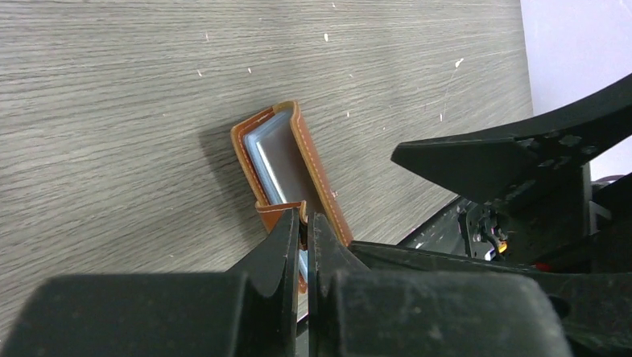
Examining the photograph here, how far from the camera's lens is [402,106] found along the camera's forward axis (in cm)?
33.9

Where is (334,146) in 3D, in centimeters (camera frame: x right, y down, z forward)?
(1.4, -2.5, 27.1)

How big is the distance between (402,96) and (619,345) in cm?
27.7

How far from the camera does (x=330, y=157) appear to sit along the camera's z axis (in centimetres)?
26.8

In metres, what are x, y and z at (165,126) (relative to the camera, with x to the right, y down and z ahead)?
(-0.080, -0.028, 0.182)

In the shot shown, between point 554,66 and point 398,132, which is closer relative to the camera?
point 398,132

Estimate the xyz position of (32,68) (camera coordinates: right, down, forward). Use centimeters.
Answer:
(-12.1, -4.7, 14.3)

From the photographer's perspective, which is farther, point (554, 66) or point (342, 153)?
point (554, 66)

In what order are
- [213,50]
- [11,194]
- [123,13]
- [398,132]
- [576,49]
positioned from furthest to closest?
[576,49]
[398,132]
[213,50]
[123,13]
[11,194]

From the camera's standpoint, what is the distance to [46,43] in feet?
0.481

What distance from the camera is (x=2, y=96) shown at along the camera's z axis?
0.137 metres

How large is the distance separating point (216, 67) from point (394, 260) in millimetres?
147

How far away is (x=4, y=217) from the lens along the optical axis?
136 millimetres

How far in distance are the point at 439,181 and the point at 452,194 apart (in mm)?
220

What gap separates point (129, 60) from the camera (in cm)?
17.0

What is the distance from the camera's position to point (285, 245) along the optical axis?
0.103 meters

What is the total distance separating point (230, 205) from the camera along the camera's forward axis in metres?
0.207

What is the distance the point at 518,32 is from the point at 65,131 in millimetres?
674

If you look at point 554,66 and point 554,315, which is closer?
point 554,315

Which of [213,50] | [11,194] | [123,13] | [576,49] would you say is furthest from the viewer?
[576,49]

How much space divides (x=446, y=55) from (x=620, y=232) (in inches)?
12.60

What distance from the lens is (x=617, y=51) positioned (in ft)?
1.868

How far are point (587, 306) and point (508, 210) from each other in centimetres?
10.7
